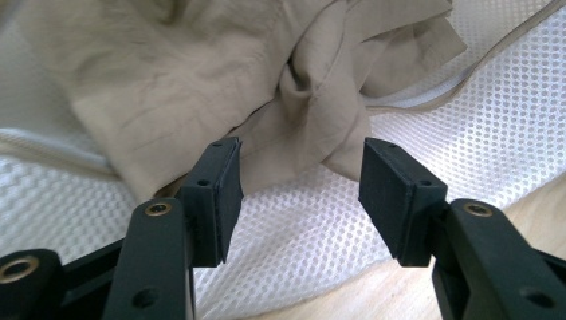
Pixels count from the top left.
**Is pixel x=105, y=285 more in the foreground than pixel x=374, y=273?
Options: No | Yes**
Yes

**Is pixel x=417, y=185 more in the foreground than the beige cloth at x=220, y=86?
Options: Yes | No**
Yes

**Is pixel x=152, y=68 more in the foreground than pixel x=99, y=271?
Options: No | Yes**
No

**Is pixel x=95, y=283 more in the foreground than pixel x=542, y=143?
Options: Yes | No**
Yes

